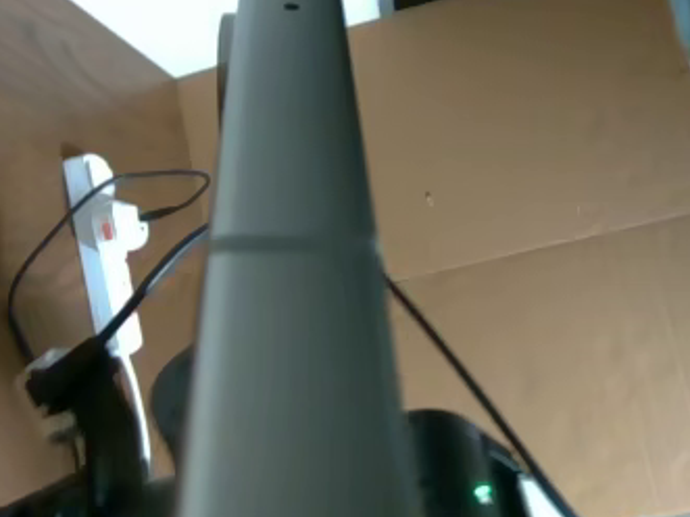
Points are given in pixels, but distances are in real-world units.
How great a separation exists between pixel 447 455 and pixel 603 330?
0.75 meters

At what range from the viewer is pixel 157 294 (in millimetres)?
850

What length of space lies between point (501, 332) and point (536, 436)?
152mm

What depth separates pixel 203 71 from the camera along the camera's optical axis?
1.13 meters

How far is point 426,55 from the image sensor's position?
40.82 inches

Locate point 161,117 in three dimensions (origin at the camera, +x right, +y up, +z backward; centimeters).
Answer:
(-28.2, 21.6, -101.8)

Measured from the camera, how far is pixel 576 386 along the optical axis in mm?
985

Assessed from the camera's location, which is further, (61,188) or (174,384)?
(61,188)

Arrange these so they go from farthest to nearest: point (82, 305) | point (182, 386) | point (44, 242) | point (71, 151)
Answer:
1. point (71, 151)
2. point (82, 305)
3. point (44, 242)
4. point (182, 386)

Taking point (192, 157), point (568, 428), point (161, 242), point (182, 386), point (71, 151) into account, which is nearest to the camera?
point (182, 386)

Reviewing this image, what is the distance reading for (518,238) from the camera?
1005mm

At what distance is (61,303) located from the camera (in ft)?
2.03

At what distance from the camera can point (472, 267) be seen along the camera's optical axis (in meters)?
1.01

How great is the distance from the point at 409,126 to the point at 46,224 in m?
0.58

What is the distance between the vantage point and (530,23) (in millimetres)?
1019

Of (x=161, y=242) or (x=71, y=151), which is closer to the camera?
(x=71, y=151)

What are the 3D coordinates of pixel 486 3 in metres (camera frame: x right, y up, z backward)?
(0.218, 0.393, -1.030)

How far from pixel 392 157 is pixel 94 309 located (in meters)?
0.53

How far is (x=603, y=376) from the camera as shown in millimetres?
981

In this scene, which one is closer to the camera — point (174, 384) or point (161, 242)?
point (174, 384)

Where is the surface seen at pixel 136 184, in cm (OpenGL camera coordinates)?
(-27.2, 9.6, -86.7)

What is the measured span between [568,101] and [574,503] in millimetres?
573

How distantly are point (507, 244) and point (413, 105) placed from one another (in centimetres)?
25.4
